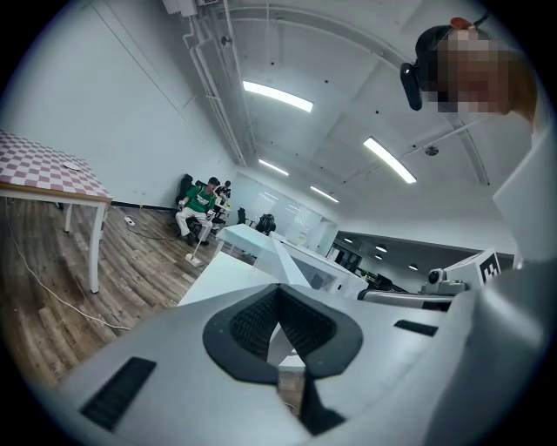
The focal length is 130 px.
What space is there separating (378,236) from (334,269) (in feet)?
13.561

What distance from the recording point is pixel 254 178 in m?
5.508

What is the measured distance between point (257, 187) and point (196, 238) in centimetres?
366.4

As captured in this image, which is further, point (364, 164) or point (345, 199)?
point (345, 199)

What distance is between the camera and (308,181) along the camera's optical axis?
5621 mm

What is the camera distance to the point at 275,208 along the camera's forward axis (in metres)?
5.602

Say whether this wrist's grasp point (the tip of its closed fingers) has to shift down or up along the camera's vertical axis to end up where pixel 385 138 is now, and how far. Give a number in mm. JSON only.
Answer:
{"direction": "up", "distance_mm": 1821}

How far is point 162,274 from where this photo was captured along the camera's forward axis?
43.03 inches

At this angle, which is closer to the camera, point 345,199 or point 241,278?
point 241,278

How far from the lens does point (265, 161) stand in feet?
15.346

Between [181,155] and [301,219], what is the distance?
189.68 inches

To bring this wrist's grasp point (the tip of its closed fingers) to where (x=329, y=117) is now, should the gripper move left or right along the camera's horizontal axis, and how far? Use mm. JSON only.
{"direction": "right", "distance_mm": 1179}

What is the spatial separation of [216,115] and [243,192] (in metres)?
3.266

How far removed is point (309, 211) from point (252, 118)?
4.213 metres

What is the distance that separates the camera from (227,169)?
5128 millimetres

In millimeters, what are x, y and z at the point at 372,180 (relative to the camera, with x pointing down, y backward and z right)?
(-1304, -3668, 3100)

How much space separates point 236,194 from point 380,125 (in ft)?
17.691

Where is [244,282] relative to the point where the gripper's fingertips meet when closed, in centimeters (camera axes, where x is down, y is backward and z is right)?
(22.5, -43.7, -15.7)

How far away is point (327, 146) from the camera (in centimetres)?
349.5

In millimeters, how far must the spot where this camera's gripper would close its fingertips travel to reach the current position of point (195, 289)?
396

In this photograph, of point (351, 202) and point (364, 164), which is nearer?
point (364, 164)

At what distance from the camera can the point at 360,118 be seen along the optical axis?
6.642 feet

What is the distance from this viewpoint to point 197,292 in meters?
0.347

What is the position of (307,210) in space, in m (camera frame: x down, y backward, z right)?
(-0.447, -5.663, 1.330)

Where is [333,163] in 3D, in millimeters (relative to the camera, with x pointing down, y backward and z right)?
(-1972, -4115, 1941)

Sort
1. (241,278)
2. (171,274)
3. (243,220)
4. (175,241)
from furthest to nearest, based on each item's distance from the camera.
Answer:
(243,220) > (175,241) > (171,274) > (241,278)

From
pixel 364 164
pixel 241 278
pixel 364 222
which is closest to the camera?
pixel 241 278
